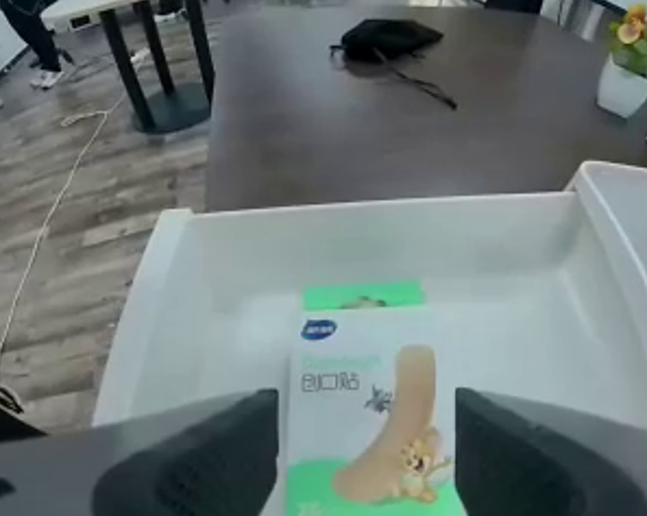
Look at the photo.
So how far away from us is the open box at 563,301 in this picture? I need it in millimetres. 173 millimetres.
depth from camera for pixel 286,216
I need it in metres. 0.172 metres.
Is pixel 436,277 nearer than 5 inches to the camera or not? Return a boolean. False
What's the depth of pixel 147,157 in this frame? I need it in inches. 59.3 inches.
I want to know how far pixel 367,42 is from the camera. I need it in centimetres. 39.3 centimetres.
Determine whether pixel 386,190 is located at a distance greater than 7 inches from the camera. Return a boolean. True
